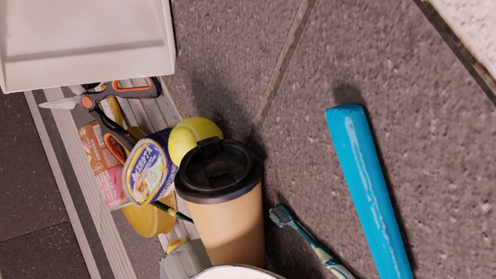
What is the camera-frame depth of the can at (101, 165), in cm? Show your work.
Edge pixels: (89, 122), (121, 207)
Real size across the line of sight ≈ 15.1 cm
Size in pixels = √((121 - 89)² + (207 - 122)²) = 91 px
Focal length ≈ 550 px
Distance = focal length × real size / size in pixels = 550 × 15.1 / 91 = 91.3 cm
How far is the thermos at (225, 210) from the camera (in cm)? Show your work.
Edge pixels: (216, 137), (216, 266)
Real size across the line of sight ≈ 13.6 cm
Size in pixels = 266 - 137 = 129 px
Distance = focal length × real size / size in pixels = 550 × 13.6 / 129 = 58.0 cm
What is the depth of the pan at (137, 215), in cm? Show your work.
Edge pixels: (126, 128), (172, 229)
Real size across the line of sight ≈ 20.4 cm
Size in pixels = √((172 - 126)² + (229 - 128)²) = 111 px
Distance = focal length × real size / size in pixels = 550 × 20.4 / 111 = 101.1 cm
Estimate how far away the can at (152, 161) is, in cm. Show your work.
Edge pixels: (149, 135), (149, 203)
Real size across the line of sight ≈ 9.9 cm
Size in pixels = 203 - 135 = 68 px
Distance = focal length × real size / size in pixels = 550 × 9.9 / 68 = 80.1 cm
